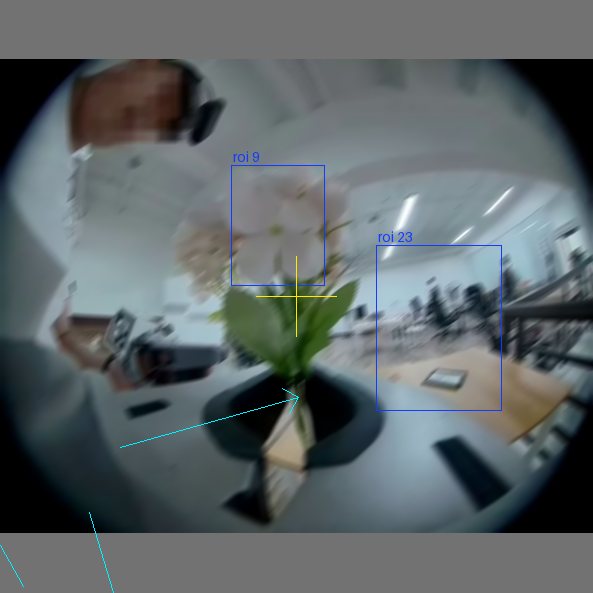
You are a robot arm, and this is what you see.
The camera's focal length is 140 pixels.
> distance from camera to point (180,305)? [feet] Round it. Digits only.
6
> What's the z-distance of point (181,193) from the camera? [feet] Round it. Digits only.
5
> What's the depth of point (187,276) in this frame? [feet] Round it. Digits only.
7
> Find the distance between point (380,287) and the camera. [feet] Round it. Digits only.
18
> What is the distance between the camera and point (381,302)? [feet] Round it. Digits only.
17
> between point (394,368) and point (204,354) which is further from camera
point (394,368)
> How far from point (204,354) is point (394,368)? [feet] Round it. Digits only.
4
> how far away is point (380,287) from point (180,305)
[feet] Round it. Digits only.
21
